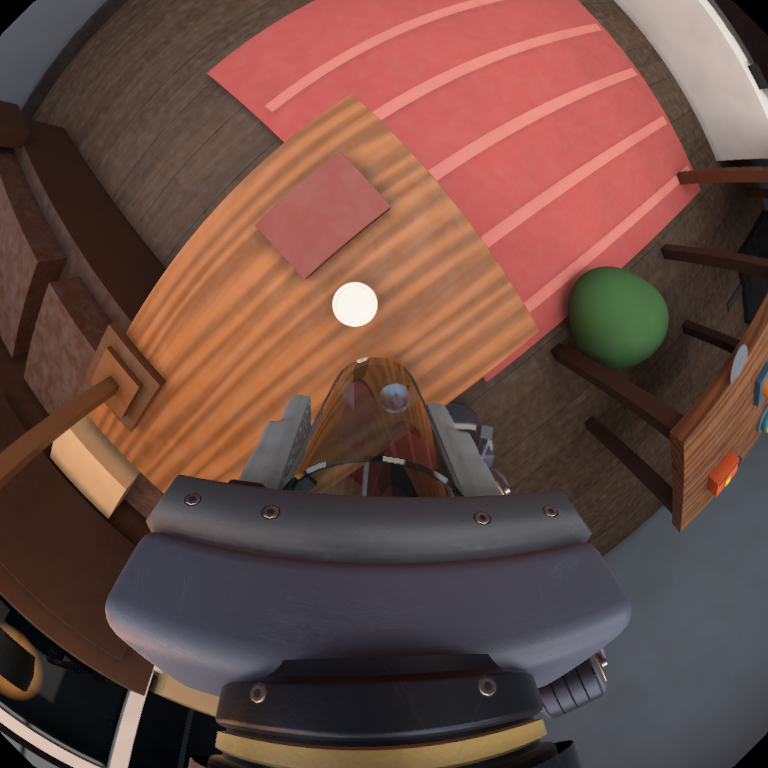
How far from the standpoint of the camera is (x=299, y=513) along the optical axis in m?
0.066

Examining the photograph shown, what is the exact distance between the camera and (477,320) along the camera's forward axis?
0.592 meters

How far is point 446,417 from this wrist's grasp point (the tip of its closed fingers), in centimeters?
4.2

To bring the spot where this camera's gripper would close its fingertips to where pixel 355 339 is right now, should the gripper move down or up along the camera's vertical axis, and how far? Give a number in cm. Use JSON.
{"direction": "up", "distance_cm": 10.2}

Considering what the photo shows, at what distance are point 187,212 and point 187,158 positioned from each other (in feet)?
0.787

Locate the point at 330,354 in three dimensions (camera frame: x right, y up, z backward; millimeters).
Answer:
(-104, 58, -602)

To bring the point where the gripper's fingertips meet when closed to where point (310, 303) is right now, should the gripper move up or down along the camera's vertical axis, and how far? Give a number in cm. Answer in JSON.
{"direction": "up", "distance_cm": 16.8}

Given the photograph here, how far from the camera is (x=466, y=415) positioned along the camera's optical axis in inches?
44.50

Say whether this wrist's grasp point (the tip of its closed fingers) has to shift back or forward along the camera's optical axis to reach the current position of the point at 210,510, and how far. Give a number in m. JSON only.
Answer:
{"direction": "back", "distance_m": 0.102}

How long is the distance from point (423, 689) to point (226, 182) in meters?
1.328

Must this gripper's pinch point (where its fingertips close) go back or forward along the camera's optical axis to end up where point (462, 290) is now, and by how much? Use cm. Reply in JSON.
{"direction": "forward", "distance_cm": 40.5}

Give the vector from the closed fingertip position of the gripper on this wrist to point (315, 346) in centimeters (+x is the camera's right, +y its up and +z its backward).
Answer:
(-12.5, 9.0, -43.2)

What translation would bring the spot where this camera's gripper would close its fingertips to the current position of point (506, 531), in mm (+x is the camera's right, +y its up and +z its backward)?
(38, -18, 98)

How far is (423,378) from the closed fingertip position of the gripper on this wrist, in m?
0.479

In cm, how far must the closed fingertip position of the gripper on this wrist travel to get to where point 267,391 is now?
51.8

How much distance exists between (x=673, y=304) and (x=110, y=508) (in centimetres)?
266.1

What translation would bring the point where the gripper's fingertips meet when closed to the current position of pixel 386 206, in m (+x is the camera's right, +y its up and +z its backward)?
(0.013, 0.320, -0.313)

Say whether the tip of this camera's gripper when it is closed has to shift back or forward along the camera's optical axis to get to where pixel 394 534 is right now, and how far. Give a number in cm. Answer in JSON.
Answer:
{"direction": "back", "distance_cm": 10.0}

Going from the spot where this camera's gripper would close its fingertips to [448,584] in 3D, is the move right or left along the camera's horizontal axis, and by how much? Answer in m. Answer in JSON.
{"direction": "right", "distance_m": 0.021}

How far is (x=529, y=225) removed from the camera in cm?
100.6
